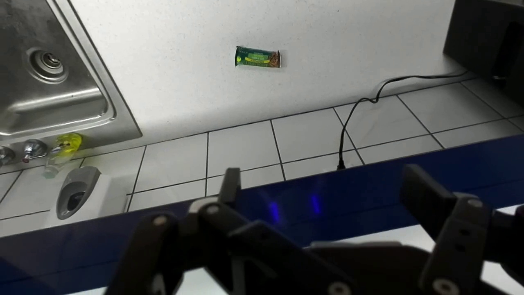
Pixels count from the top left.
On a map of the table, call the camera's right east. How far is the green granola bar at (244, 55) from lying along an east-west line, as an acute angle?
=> 9°
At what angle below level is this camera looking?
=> 50°
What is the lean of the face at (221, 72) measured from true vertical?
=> 90°
